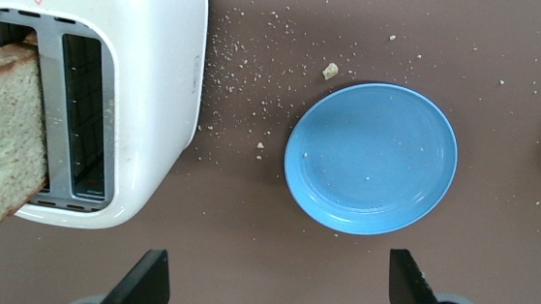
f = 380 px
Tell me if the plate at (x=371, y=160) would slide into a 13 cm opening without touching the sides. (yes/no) No
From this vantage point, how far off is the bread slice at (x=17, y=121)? 24.3 cm
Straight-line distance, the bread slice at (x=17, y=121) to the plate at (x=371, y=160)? 34.0 cm
